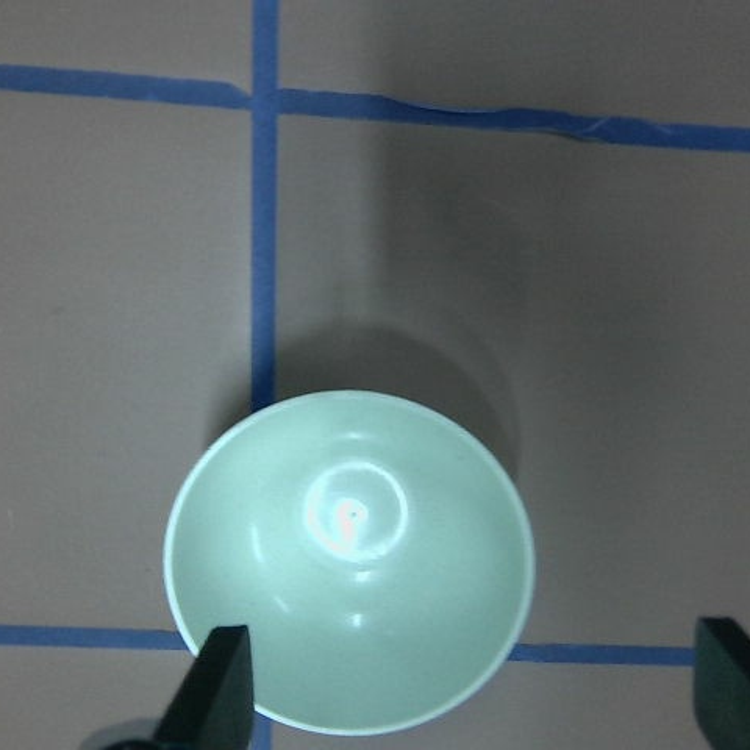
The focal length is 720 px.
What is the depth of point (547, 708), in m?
0.345
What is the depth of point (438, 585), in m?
0.307
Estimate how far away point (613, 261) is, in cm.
30.3
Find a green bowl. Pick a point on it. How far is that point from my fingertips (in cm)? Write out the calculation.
Where the fingertips would meet: pixel (468, 637), depth ≈ 16.0 cm
Green bowl: pixel (350, 527), depth ≈ 30.8 cm
Forward = object depth − fingertip depth = 30.8 − 16.0 = 14.8 cm
Right of the fingertips ≈ -3.8 cm
Down from the fingertips ≈ 0.6 cm
Straight-line distance = √(forward² + right² + down²) = √(14.8² + (-3.8)² + 0.6²) = 15.3 cm
